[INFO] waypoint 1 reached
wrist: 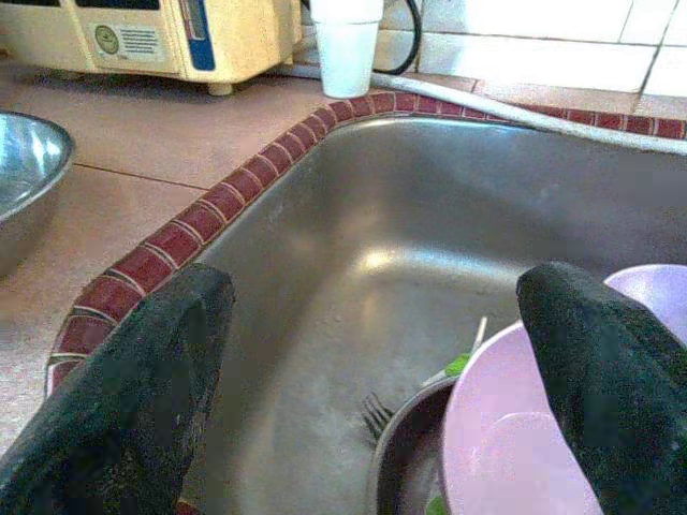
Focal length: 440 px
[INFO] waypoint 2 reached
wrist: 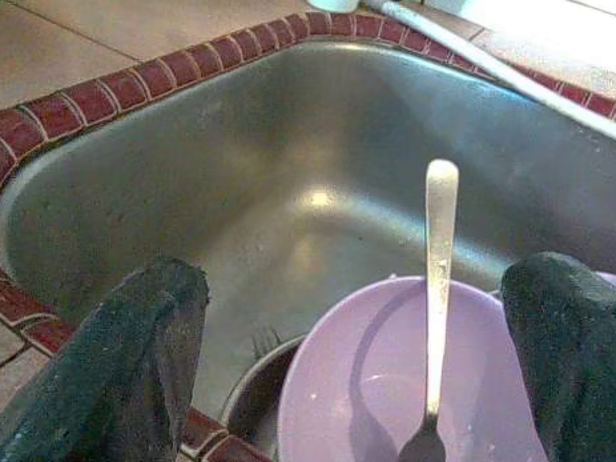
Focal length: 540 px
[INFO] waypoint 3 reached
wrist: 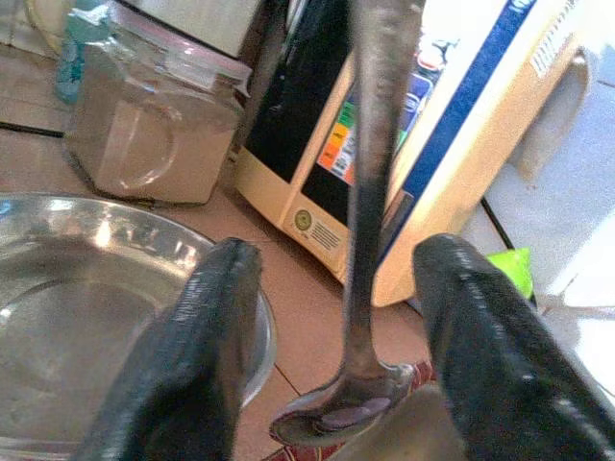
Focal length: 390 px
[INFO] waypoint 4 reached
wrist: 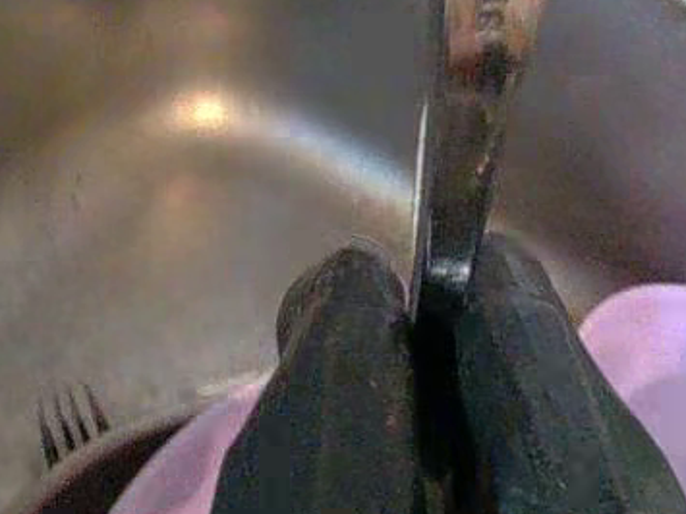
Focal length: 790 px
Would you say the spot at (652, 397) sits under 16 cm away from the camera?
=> no
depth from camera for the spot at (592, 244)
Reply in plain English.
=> 31.7 cm from the camera.
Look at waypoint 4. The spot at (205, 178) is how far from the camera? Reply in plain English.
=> 30.9 cm, roughly.
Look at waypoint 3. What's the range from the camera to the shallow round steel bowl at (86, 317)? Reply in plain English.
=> I'd say 20.8 cm.
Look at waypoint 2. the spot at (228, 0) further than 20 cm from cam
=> yes
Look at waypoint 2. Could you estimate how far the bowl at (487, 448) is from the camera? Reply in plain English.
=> About 24.7 cm from the camera.
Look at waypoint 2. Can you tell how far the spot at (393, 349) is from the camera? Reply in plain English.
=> It's 25.8 cm away.
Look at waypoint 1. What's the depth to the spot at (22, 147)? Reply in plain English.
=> It's 20.3 cm away.
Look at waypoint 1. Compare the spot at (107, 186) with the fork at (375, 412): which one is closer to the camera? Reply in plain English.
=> The spot at (107, 186) is in front.
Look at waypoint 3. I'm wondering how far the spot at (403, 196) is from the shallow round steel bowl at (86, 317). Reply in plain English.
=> About 22.6 cm apart.
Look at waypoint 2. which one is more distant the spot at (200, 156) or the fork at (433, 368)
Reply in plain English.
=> The spot at (200, 156), by depth.
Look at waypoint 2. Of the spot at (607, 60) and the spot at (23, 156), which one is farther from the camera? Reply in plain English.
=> Probably the spot at (607, 60).
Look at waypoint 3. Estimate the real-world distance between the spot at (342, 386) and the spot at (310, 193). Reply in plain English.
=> Somewhere around 25.8 cm.
